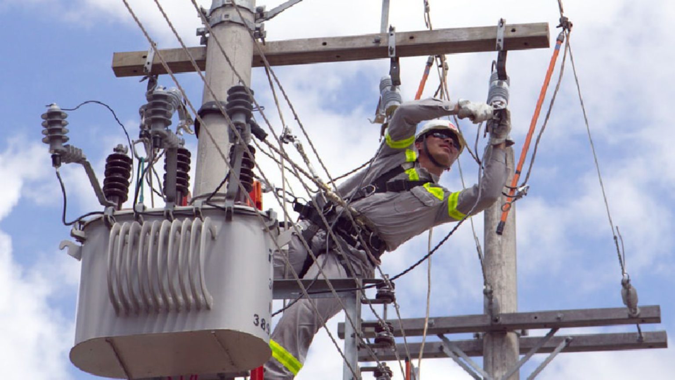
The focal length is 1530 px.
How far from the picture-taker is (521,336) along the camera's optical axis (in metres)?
12.1

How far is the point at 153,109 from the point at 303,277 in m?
2.49

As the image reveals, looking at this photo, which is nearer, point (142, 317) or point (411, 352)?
point (142, 317)

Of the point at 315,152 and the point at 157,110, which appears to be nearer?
the point at 157,110

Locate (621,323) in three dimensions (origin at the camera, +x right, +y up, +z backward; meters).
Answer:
(2.17, -1.02, -11.68)

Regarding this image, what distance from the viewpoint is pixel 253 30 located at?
29.2 ft

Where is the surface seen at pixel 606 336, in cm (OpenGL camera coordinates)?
(214, -116, -1217)

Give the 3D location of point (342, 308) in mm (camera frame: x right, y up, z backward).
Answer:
(29, -636, -8188)

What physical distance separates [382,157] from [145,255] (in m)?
3.20

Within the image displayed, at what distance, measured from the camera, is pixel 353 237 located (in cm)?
951

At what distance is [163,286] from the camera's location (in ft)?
23.1

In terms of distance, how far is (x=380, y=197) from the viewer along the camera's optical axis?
9.77 metres

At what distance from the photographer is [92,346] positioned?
719 centimetres

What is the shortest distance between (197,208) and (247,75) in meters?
1.71

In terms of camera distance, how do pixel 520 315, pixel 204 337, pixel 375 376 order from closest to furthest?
1. pixel 204 337
2. pixel 375 376
3. pixel 520 315

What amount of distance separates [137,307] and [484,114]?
2.63m

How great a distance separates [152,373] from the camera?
294 inches

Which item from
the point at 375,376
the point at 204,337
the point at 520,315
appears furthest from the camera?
the point at 520,315

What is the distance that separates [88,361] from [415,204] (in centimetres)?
302

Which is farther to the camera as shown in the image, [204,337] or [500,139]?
[500,139]

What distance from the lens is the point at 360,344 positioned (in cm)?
849

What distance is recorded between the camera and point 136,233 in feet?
23.5

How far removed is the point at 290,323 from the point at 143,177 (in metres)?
1.74
